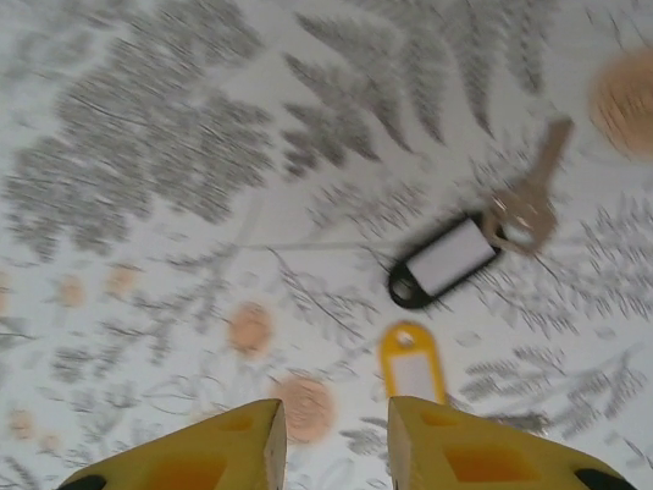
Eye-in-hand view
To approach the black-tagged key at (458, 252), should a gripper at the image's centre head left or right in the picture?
Right.
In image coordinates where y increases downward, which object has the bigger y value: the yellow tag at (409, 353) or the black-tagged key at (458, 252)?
The yellow tag.
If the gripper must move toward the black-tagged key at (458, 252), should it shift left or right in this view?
Right.
